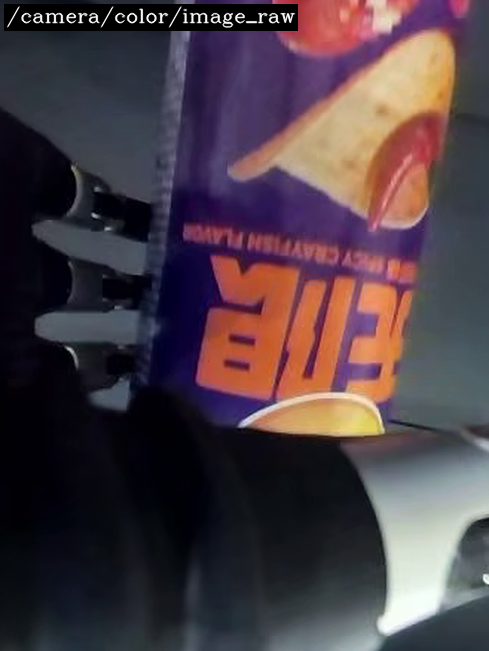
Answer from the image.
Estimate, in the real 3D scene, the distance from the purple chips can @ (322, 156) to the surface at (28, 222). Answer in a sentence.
A straight line from the purple chips can @ (322, 156) to the surface at (28, 222) would be 5.4 centimetres long.
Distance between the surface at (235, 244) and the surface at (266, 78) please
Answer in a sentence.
The surface at (235, 244) and the surface at (266, 78) sit about 3.0 centimetres from each other.
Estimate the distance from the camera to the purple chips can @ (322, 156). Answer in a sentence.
From the look of it, the purple chips can @ (322, 156) is 8.9 centimetres from the camera.
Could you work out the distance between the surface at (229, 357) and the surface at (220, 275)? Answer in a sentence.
The estimated distance from the surface at (220, 275) to the surface at (229, 357) is 1.7 centimetres.
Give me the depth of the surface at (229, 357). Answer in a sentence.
Seen from the camera, the surface at (229, 357) lies at a depth of 9.3 centimetres.
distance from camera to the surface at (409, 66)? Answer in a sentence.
The camera sees the surface at (409, 66) at a depth of 9.0 centimetres.
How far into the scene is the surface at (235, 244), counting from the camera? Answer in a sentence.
From the look of it, the surface at (235, 244) is 9.0 centimetres from the camera.
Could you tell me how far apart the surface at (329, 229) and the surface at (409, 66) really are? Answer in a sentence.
The surface at (329, 229) and the surface at (409, 66) are 3.5 centimetres apart.
